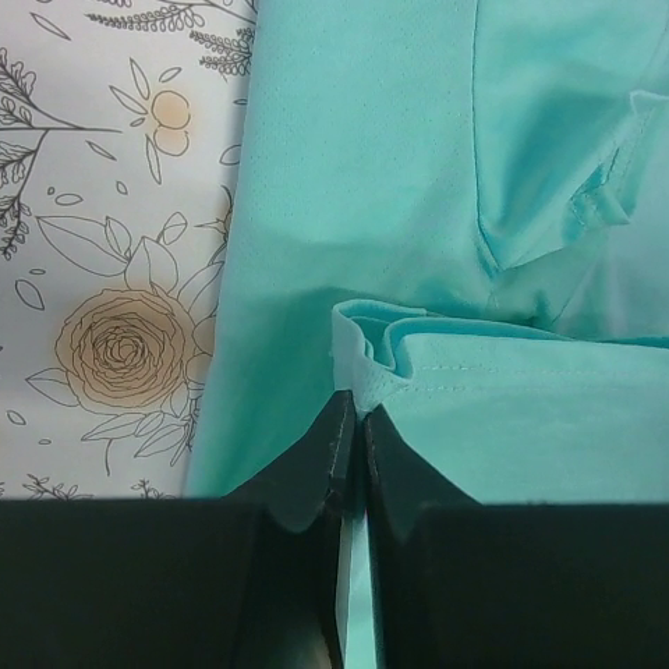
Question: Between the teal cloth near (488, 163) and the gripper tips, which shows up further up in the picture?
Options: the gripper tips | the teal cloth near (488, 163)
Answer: the teal cloth near (488, 163)

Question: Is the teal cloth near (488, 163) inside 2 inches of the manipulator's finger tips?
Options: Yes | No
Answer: No

